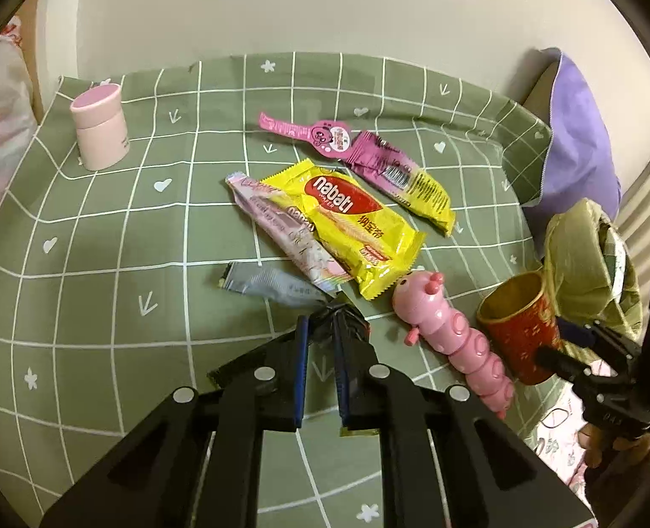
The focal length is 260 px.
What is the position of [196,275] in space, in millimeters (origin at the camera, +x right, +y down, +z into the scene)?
(-77, 7, 144)

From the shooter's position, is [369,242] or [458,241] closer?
[369,242]

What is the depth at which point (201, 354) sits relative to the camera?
122mm

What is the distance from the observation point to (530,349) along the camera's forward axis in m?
0.141

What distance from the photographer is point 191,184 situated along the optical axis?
0.177 metres

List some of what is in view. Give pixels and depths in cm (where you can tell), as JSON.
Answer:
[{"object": "cup", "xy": [524, 334], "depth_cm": 14.5}, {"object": "yellow wafer pack", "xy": [350, 228], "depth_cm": 18.9}, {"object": "crumpled black wrapper", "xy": [350, 319]}, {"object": "pink jar", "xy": [100, 127]}, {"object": "purple-yellow wrapper", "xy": [405, 182], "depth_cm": 24.1}, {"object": "pink toy caterpillar", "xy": [447, 330], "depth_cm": 15.5}]

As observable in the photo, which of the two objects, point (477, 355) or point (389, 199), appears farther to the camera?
point (389, 199)

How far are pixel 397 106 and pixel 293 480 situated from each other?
0.330 m

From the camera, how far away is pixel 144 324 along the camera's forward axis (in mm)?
117

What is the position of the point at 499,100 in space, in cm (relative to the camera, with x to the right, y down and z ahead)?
(22.7, -20.8, 22.7)

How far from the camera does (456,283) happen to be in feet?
0.698

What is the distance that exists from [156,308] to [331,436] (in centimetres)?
12.2

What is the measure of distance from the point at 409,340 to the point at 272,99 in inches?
9.85

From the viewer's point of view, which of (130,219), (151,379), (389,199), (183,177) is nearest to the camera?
(151,379)

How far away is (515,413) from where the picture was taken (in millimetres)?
159

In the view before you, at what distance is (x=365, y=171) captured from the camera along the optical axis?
0.242 meters

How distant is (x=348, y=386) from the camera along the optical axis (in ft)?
0.246

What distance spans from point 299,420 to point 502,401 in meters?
0.171
